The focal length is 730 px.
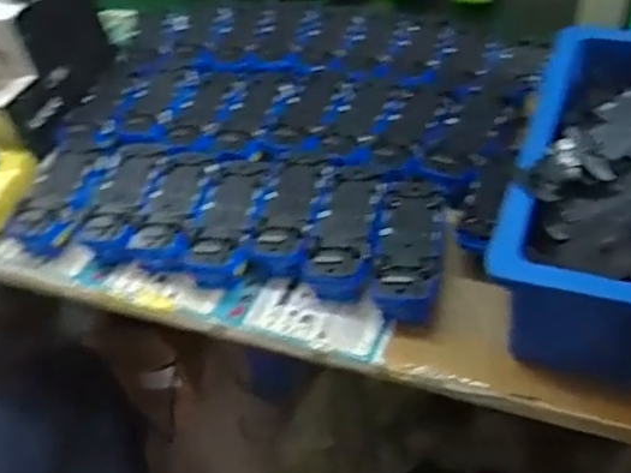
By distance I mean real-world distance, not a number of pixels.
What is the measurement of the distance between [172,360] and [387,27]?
732 millimetres

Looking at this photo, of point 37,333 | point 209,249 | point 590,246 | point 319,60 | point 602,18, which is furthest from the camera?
point 37,333

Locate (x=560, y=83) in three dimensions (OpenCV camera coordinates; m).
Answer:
(0.203, -0.126, 0.606)

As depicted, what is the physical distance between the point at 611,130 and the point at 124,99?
511 mm

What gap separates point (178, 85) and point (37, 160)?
0.17 meters

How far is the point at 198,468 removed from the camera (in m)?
1.29

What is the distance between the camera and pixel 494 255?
0.49m

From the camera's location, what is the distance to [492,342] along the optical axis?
65.1cm

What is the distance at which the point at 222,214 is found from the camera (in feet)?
2.12

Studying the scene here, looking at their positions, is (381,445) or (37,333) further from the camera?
(37,333)

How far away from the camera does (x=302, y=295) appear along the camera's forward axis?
0.62 metres

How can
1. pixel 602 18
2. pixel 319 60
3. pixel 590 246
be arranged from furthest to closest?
pixel 319 60 → pixel 602 18 → pixel 590 246

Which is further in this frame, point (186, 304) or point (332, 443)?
point (332, 443)

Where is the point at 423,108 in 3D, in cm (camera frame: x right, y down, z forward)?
(10.5, -12.4, 71.3)

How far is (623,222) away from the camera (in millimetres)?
492

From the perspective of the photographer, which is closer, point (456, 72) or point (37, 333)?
point (456, 72)

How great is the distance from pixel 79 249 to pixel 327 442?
337 mm

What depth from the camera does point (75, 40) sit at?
0.81 m

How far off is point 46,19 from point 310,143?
1.028 feet

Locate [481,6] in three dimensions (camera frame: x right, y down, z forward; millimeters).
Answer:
(211, -292, 938)

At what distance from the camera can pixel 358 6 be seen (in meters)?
0.92

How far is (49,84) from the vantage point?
2.608 ft

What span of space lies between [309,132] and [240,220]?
0.437ft
